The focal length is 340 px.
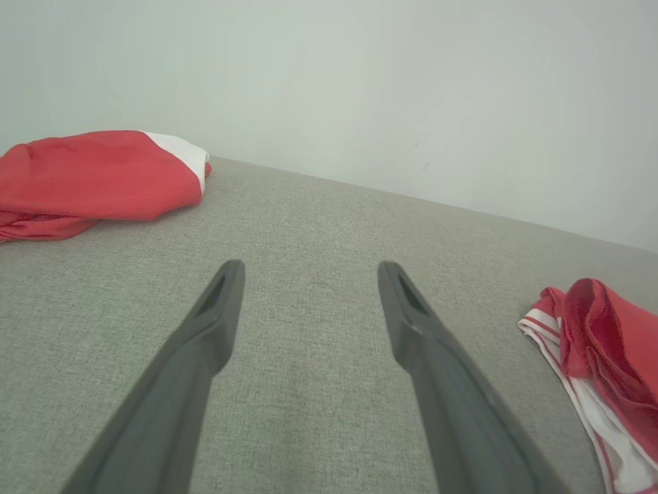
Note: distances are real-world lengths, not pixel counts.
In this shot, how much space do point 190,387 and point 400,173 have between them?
0.638 metres

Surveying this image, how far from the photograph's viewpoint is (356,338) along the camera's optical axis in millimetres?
228

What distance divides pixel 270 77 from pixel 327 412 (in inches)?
20.92

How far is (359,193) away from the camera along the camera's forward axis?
42.3cm

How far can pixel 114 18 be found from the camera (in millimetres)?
486

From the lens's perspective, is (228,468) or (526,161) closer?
(228,468)

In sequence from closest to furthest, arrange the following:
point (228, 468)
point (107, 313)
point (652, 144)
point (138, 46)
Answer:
point (228, 468)
point (107, 313)
point (138, 46)
point (652, 144)

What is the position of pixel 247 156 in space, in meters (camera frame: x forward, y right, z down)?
(0.621, -0.154, -0.171)

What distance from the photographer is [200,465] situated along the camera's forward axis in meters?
0.156

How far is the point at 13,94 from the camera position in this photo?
1.752ft

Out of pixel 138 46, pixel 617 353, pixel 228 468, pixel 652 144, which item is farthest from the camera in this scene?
pixel 652 144

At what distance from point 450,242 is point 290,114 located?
0.372 m

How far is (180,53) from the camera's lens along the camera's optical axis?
52.1 cm

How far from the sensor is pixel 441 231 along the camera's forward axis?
0.382m

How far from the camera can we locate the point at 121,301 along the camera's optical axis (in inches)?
8.15

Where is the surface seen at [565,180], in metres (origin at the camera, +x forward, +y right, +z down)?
(0.689, 0.459, -0.130)

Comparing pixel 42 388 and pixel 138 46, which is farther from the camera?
pixel 138 46

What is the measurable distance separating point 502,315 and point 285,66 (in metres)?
0.487

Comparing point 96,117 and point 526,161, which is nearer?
point 96,117

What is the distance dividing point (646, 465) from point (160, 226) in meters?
0.367

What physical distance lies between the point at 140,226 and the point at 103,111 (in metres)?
0.450

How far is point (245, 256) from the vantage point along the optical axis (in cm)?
26.5

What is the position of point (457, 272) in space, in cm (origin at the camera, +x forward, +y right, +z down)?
(31.8, 11.5, 2.2)
